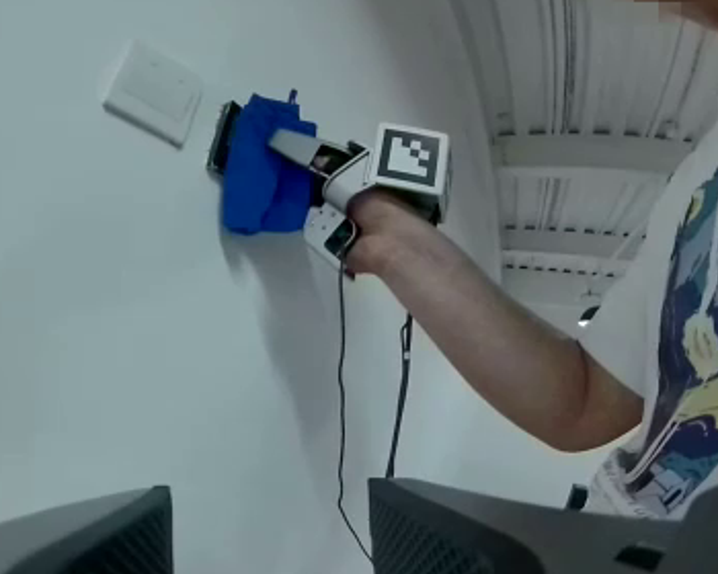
I want to know how far the spot at <50, 167> is from the camera. Give it in centimetres. Tell me briefly. Maybe 16.3cm.
Which is further into the scene, the spot at <522, 119> or the spot at <40, 78>? Answer in a sentence. The spot at <522, 119> is the more distant one.
Which is at less depth: the spot at <290, 156> or the spot at <321, 318>? Answer in a sentence. I'd say the spot at <290, 156>.
How far do you reckon the spot at <50, 167> is from the spot at <321, 318>, in centimetres? Tell me briefly. Best guess: 40.2cm.
